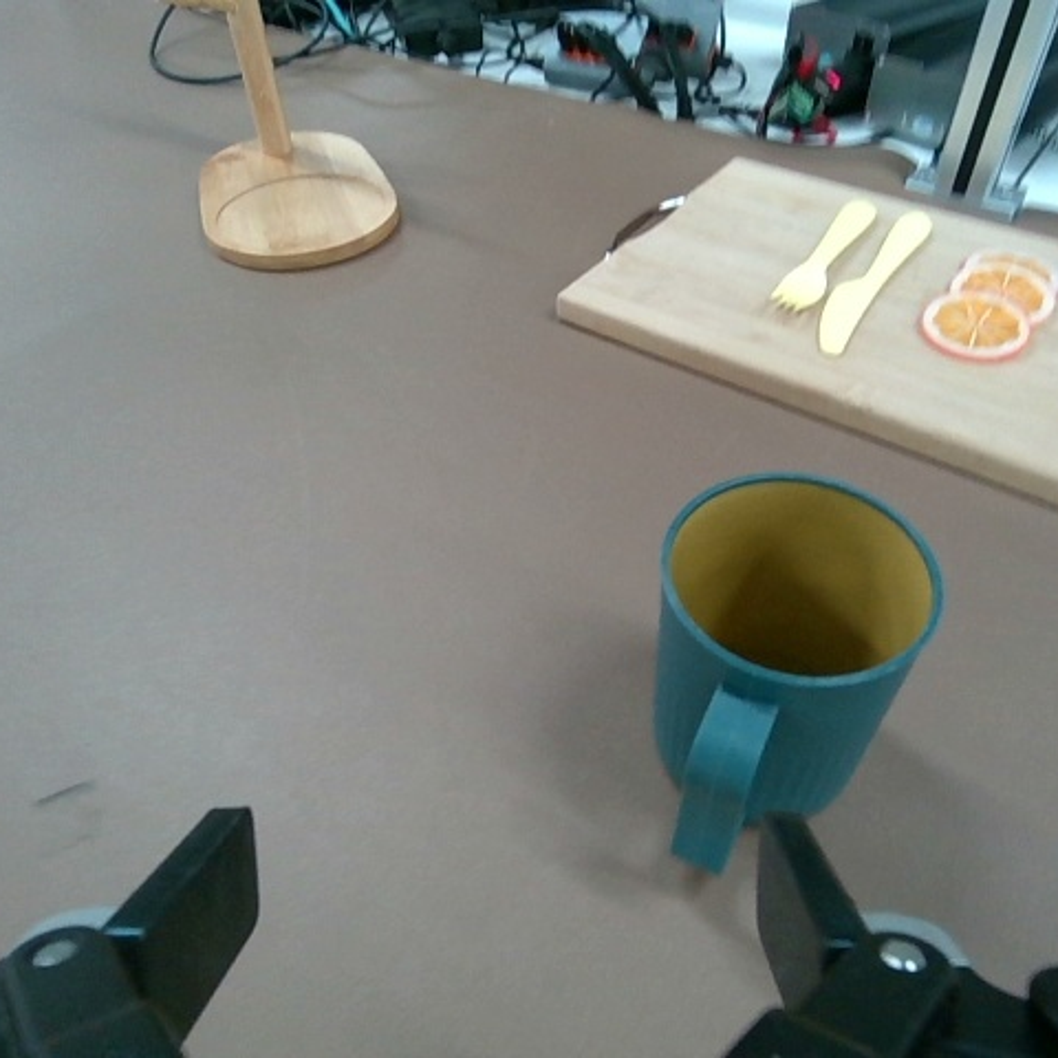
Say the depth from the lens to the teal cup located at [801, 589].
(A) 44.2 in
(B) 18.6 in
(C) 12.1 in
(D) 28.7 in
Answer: (C) 12.1 in
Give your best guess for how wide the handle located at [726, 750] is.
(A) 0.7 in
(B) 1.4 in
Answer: (A) 0.7 in
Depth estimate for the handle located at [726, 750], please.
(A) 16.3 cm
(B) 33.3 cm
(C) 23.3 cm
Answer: (C) 23.3 cm
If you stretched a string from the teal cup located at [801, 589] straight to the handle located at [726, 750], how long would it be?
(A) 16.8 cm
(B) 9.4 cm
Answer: (B) 9.4 cm
